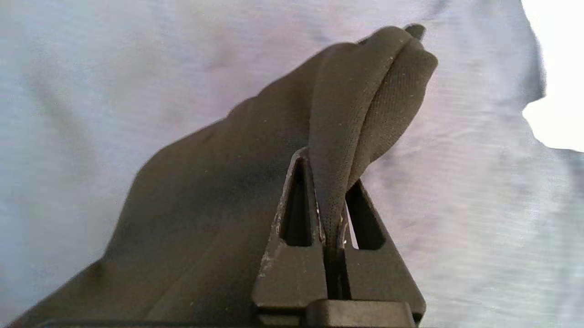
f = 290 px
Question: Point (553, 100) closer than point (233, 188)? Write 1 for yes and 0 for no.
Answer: 0

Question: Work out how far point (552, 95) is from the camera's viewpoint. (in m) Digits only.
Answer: 0.381

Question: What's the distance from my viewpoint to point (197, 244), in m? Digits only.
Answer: 0.178

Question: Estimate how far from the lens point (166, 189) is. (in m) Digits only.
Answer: 0.191

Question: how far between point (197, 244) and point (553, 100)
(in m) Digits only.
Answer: 0.463

